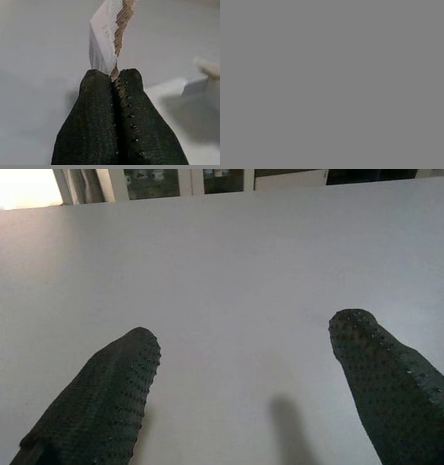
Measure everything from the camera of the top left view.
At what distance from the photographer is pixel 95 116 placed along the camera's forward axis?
6.6 centimetres

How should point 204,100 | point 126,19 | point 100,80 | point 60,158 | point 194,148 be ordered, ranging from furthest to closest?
point 204,100 > point 194,148 > point 126,19 > point 100,80 > point 60,158

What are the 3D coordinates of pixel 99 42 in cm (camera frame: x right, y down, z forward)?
(-0.6, -2.1, 11.8)

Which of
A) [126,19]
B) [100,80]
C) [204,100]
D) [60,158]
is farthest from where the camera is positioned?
[204,100]

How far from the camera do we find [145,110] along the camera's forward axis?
0.07 meters

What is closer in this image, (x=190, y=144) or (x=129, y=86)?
(x=129, y=86)

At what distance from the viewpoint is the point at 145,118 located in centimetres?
6.8

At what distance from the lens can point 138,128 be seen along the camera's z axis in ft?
0.21

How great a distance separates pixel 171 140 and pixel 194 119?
162 mm

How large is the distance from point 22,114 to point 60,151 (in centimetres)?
11.8

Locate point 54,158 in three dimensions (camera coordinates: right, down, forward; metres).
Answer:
(-0.015, 0.020, 0.062)

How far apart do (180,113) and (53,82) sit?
12.0 cm

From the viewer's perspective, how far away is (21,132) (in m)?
0.15

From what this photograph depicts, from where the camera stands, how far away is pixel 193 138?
197mm

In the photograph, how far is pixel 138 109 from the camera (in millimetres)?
71

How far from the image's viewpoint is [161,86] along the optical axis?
9.63 inches

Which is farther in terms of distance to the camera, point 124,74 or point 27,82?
point 27,82

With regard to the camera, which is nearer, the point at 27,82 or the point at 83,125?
the point at 83,125

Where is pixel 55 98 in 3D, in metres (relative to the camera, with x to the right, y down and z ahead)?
(-0.045, 0.013, 0.191)

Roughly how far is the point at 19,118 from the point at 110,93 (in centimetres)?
10.8

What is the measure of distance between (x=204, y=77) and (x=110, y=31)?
0.19m

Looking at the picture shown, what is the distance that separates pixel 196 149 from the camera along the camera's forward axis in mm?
189

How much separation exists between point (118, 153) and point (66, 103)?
0.13 meters
